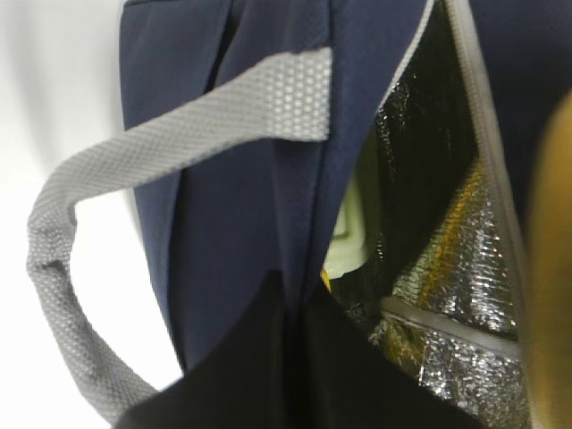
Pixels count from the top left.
**Which is the more faraway one, the point at (8, 160) or the point at (308, 103)?**
point at (8, 160)

**Estimate the distance between the camera and the point at (41, 382). [millimetres] Leave out the unit.**
289

**The point at (154, 343) is how far from the camera? [millimetres] Leave out the unit.**
306

**Report the depth difference of the point at (302, 95) with respect to the point at (335, 368). [millimetres] Leave out the unit.**
21

**Report the depth value at the point at (280, 333). [millimetres] Leave out the unit.**
86

**how far is the point at (302, 95) from the point at (308, 103) in real life
[millimetres] Leave out the unit.**
2

